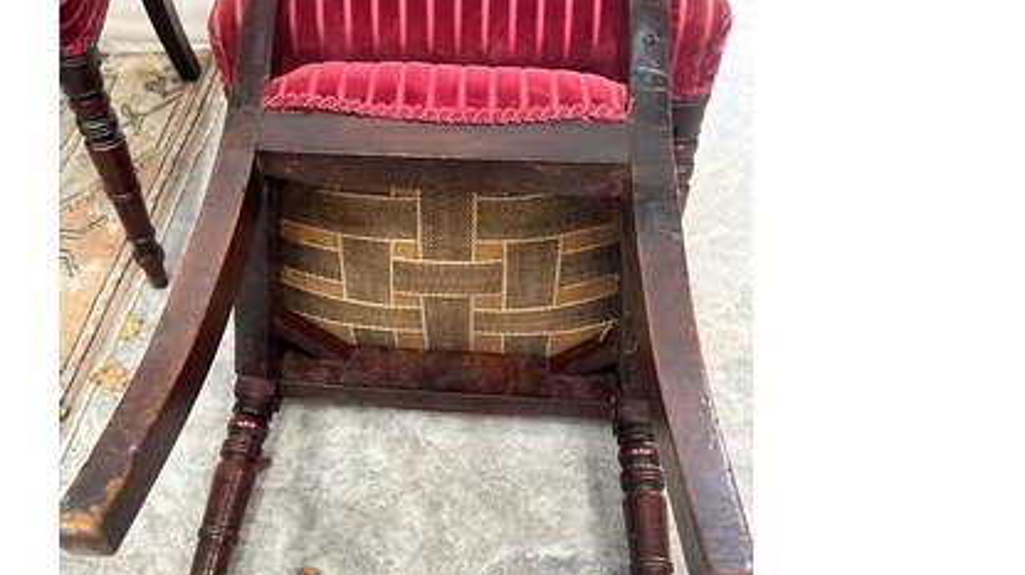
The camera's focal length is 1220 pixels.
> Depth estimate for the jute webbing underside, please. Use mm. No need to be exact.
Roughly 1152 mm from the viewpoint.
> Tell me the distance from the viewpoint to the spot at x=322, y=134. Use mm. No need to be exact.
Depth: 1004 mm.
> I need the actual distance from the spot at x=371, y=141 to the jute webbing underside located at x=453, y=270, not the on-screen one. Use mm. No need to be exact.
roughly 198 mm
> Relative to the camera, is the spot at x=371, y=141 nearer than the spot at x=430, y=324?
yes
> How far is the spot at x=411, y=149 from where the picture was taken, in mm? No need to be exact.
That's 985 mm.
